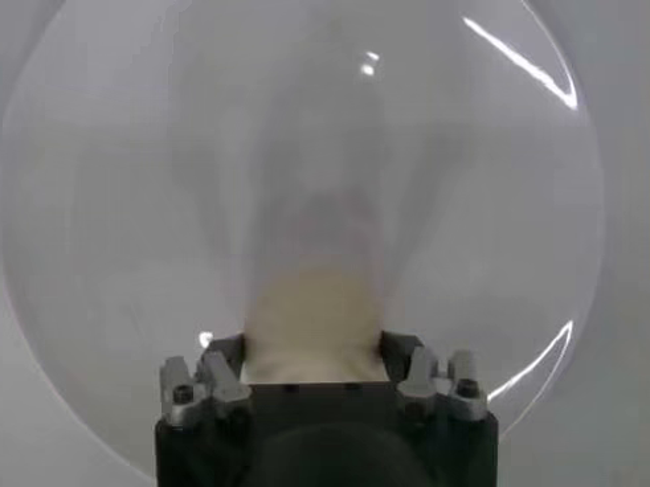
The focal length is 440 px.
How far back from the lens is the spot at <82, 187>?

Along the camera's viewing axis, the spot at <82, 187> is 0.228 m out.

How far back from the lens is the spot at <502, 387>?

Along the camera's viewing axis, the spot at <502, 387> is 0.253 m out.

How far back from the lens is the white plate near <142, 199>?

Along the camera's viewing axis, the white plate near <142, 199> is 0.234 m out.

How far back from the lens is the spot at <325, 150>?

Along the camera's viewing axis, the spot at <325, 150> is 0.252 m out.

